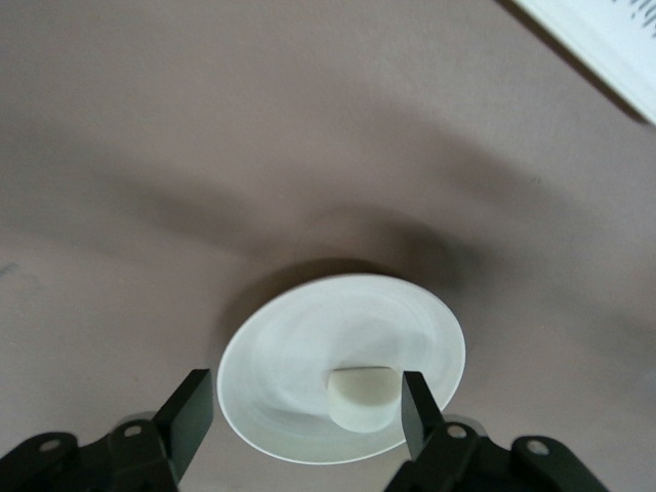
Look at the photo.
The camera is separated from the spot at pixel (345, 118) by 24.6 cm.
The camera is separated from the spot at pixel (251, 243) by 27.4 cm.
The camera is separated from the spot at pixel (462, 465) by 9.5 cm.
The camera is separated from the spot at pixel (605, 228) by 31.7 cm.
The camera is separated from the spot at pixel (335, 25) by 22.2 cm.
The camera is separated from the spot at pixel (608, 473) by 48.7 cm.
